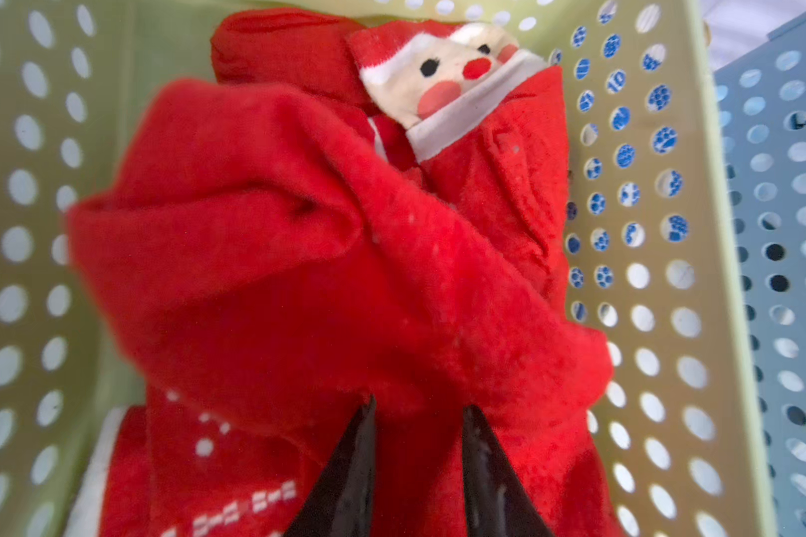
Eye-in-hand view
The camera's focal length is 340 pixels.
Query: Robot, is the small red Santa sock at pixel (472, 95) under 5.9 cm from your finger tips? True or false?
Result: false
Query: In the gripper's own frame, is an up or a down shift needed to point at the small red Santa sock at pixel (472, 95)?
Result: up
